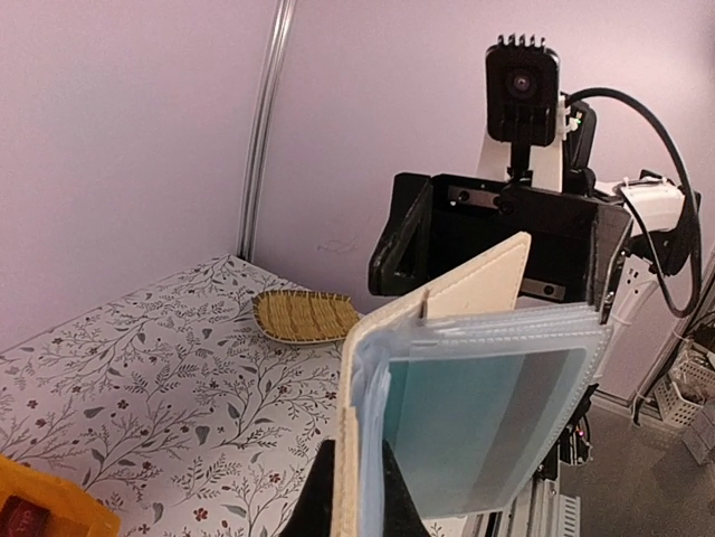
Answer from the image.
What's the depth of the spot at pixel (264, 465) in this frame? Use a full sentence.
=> Measured from the camera, the spot at pixel (264, 465) is 0.42 m away.
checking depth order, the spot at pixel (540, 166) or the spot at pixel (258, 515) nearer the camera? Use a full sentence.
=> In this photo, of the spot at pixel (540, 166) and the spot at pixel (258, 515), the one closer to the camera is the spot at pixel (540, 166).
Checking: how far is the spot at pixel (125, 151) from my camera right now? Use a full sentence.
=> In this image, the depth of the spot at pixel (125, 151) is roughly 0.56 m.
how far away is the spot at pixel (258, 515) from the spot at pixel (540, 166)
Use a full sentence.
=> Taking depth into account, the spot at pixel (540, 166) and the spot at pixel (258, 515) are 0.43 m apart.
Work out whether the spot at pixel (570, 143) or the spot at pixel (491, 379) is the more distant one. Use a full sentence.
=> Of the spot at pixel (570, 143) and the spot at pixel (491, 379), the camera is farther from the spot at pixel (570, 143).
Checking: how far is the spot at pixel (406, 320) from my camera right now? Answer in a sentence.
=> The distance between the camera and the spot at pixel (406, 320) comes out to 0.08 m.
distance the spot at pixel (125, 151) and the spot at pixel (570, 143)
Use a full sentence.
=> The distance separating the spot at pixel (125, 151) and the spot at pixel (570, 143) is roughly 0.65 m.
